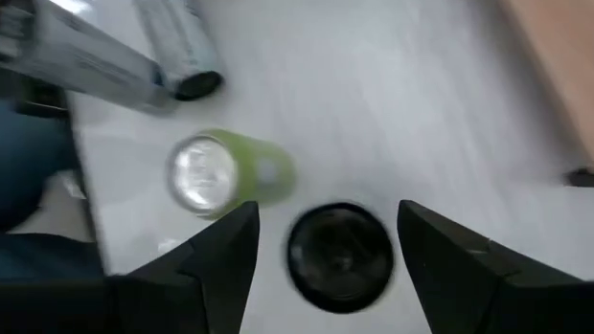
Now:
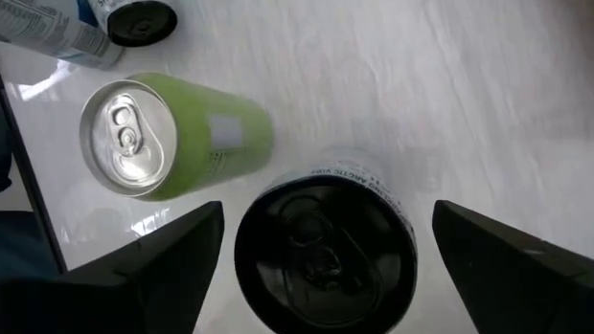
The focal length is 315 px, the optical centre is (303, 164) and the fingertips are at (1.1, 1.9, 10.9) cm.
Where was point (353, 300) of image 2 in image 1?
[355, 282]
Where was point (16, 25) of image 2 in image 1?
[111, 88]
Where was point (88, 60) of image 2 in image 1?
[151, 111]
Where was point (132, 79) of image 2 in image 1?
[208, 134]
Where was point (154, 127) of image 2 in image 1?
[220, 168]
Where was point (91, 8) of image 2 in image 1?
[161, 74]
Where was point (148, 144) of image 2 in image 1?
[214, 180]
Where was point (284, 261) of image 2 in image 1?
[317, 257]
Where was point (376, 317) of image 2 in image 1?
[366, 296]
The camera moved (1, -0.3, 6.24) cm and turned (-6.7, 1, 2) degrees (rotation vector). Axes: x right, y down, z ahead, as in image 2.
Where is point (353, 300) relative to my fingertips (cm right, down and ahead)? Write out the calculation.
Match in image 1: (355, 282)
Lens distortion: small
Without the rotation = (355, 282) rotated by (6.7, -1, -2) degrees = (351, 240)
Disparity in y = 240 − 300 = -60 px
Pixels from centre = 240 − 164 = 76 px
Depth = (focal length × move down − pixels from centre × move ahead) ÷ disparity = (315 × (-0.3) − 76 × 6.24) ÷ (-60) = (-94.5 − 474.24) ÷ (-60) = -568.74 ÷ (-60) = 9.5 cm
Right of the camera = (x − centre x) × depth ÷ focal length = (353 − 303) × 9.5 ÷ 315 = 1.5 cm
Down from the camera = (y − centre y) × depth ÷ focal length = (300 − 164) × 9.5 ÷ 315 = 4.1 cm
From the fingertips = (right, down, depth) − fingertips = (1.5, 4.1, 9.5) − (1.1, 1.9, 10.9) = (0.4, 2.2, -1.4) cm
Is that point where the fingertips would close? maybe
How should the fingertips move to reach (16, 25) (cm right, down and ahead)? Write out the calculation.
Match in image 1: (111, 88)
Lens distortion: small
Without the rotation = (111, 88) rotated by (6.7, -1, -2) degrees = (93, 54)
Disparity in x = 93 − 16 = 77 px
Pixels from centre = 93 − 303 = -210 px
Depth = (focal length × move right − pixels from centre × move ahead) ÷ disparity = (315 × 1 − (-210) × 6.24) ÷ 77 = (315 − (-1310.4)) ÷ 77 = 1625.4 ÷ 77 = 21.1 cm
Right of the camera ≈ -19.4 cm
Down from the camera ≈ -9.4 cm
From the fingertips = (right, down, depth) − fingertips = (-19.4, -9.4, 21.1) − (1.1, 1.9, 10.9) = (-20.5, -11.3, 10.2) cm
Is that point where the fingertips would close? no
